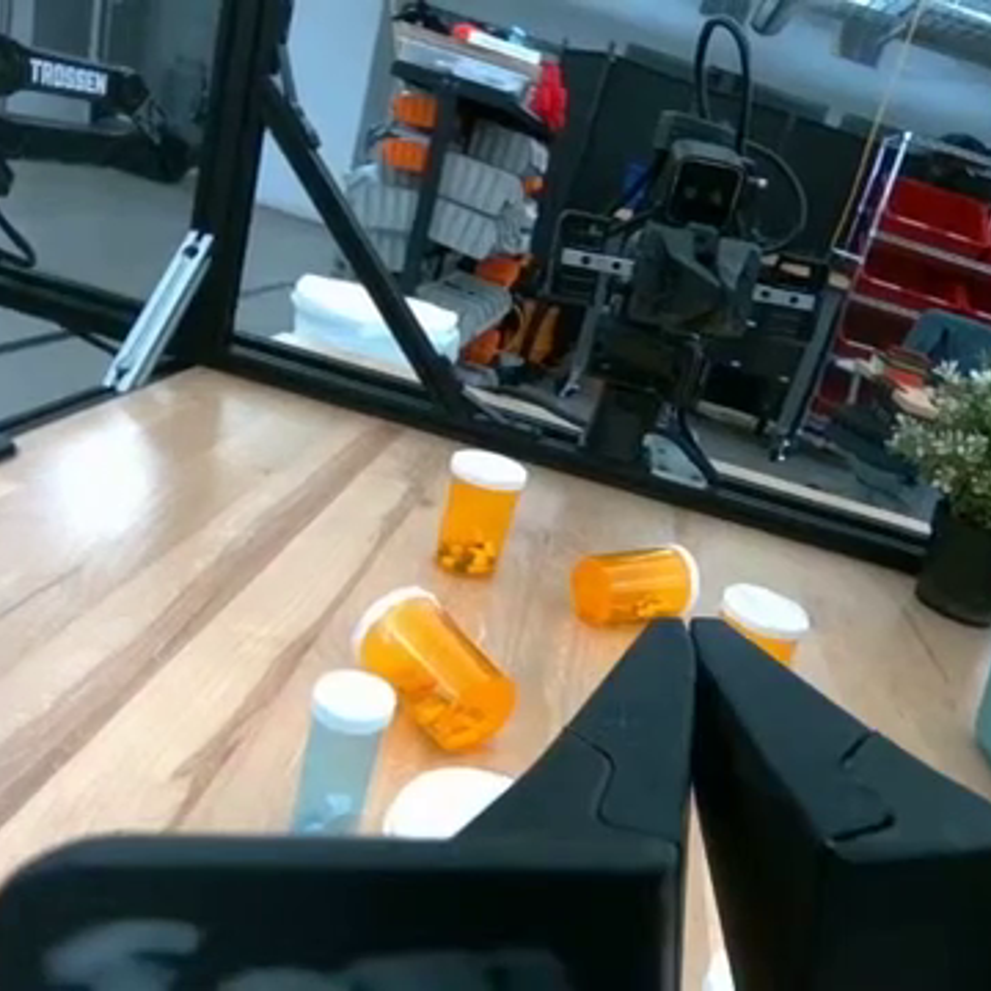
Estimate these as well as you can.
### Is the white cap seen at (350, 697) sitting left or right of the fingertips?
left

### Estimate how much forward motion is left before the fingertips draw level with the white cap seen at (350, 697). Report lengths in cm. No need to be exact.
15

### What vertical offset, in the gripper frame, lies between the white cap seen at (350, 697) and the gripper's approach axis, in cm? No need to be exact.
11 down

